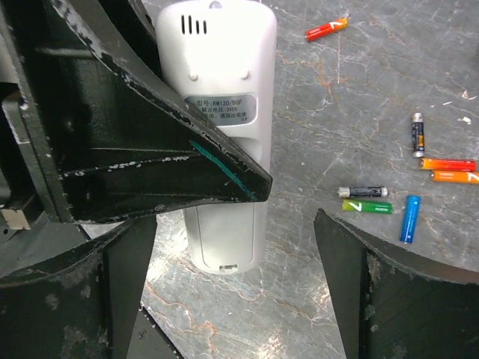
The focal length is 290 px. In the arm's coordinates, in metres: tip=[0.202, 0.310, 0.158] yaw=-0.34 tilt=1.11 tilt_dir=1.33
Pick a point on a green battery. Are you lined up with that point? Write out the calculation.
Green battery: pixel (349, 205)
Spot straight below the gripper: (233, 215)
Error right in the image: about 0.081 m
Error up in the image: about 0.019 m
Image right, in the arm's axes = (cos(yaw), sin(yaw)) = (cos(-0.34), sin(-0.34)) = (0.943, -0.333)
Image up, in the arm's axes = (-sin(yaw), cos(yaw)) = (0.333, 0.943)
Move = error right * image right + error up * image up = 0.081 * (0.943, -0.333) + 0.019 * (0.333, 0.943) = (0.083, -0.009) m
Target = tip + move = (0.202, 0.310) + (0.083, -0.009) = (0.285, 0.301) m
Distance to move = sqrt(0.083^2 + (-0.009)^2) = 0.083 m
Lined up (within 0.02 m)? 0.083 >= 0.02, so no
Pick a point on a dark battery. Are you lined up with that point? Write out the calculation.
Dark battery: pixel (418, 123)
Spot straight below the gripper: (233, 215)
Error right in the image: about 0.149 m
Error up in the image: about 0.093 m
Image right, in the arm's axes = (cos(yaw), sin(yaw)) = (cos(-0.34), sin(-0.34)) = (0.943, -0.333)
Image up, in the arm's axes = (-sin(yaw), cos(yaw)) = (0.333, 0.943)
Move = error right * image right + error up * image up = 0.149 * (0.943, -0.333) + 0.093 * (0.333, 0.943) = (0.171, 0.038) m
Target = tip + move = (0.202, 0.310) + (0.171, 0.038) = (0.373, 0.348) m
Distance to move = sqrt(0.171^2 + 0.038^2) = 0.175 m
Lined up (within 0.02 m)? 0.175 >= 0.02, so no
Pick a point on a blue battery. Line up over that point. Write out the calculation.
Blue battery: pixel (413, 203)
Spot straight below the gripper: (233, 215)
Error right in the image: about 0.136 m
Error up in the image: about 0.018 m
Image right, in the arm's axes = (cos(yaw), sin(yaw)) = (cos(-0.34), sin(-0.34)) = (0.943, -0.333)
Image up, in the arm's axes = (-sin(yaw), cos(yaw)) = (0.333, 0.943)
Move = error right * image right + error up * image up = 0.136 * (0.943, -0.333) + 0.018 * (0.333, 0.943) = (0.134, -0.028) m
Target = tip + move = (0.202, 0.310) + (0.134, -0.028) = (0.336, 0.282) m
Distance to move = sqrt(0.134^2 + (-0.028)^2) = 0.137 m
Lined up already (within 0.02 m)? 0.137 >= 0.02, so no
